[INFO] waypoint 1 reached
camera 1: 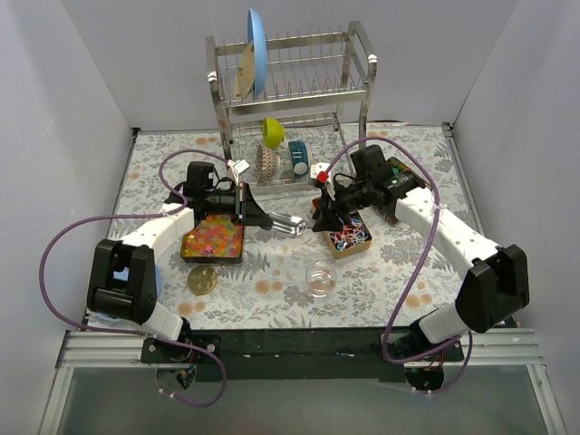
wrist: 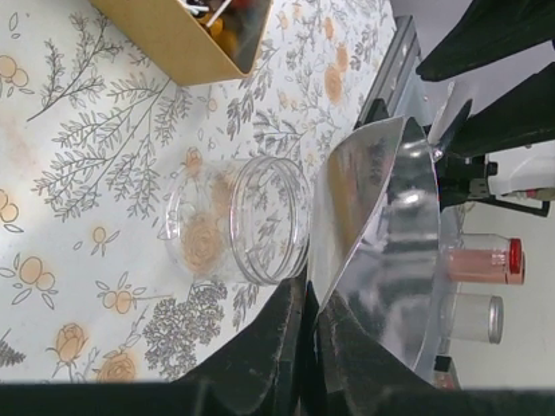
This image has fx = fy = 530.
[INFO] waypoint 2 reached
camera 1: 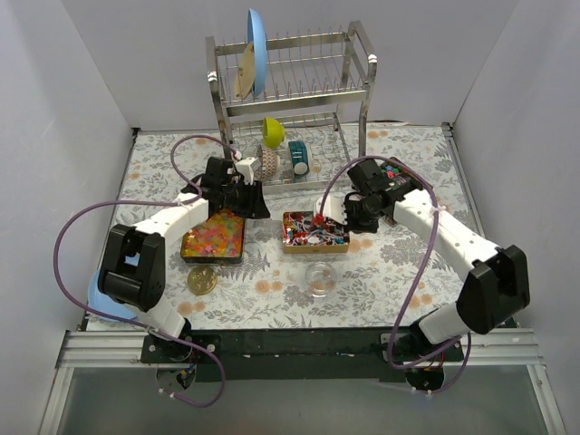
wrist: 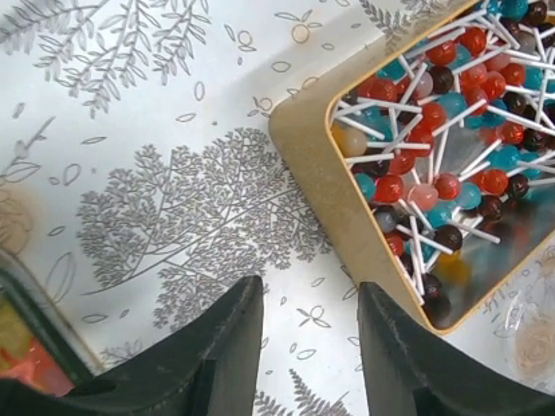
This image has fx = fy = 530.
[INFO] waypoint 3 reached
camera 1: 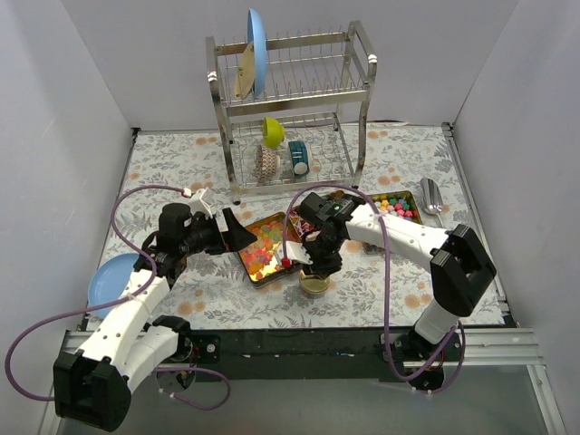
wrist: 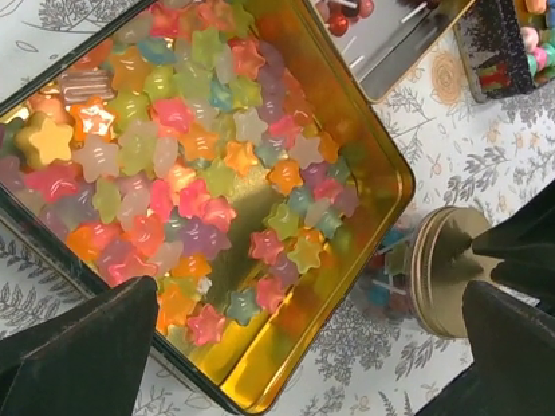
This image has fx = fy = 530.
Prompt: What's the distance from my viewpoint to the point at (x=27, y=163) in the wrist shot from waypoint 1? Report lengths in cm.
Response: The distance between the lens and the point at (x=27, y=163) in the wrist shot from waypoint 1 is 25.7 centimeters.

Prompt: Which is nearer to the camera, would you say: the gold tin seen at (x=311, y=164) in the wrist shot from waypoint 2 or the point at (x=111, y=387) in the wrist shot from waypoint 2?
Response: In the comparison between the gold tin seen at (x=311, y=164) in the wrist shot from waypoint 2 and the point at (x=111, y=387) in the wrist shot from waypoint 2, the closer to the camera is the point at (x=111, y=387) in the wrist shot from waypoint 2.

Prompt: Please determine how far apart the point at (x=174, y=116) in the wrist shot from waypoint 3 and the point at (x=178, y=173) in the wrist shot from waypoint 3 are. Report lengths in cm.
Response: The distance of the point at (x=174, y=116) in the wrist shot from waypoint 3 from the point at (x=178, y=173) in the wrist shot from waypoint 3 is about 2.9 centimeters.

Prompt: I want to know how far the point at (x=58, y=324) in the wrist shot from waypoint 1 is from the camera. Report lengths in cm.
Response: Judging by eye, the point at (x=58, y=324) in the wrist shot from waypoint 1 is 26.9 centimeters from the camera.

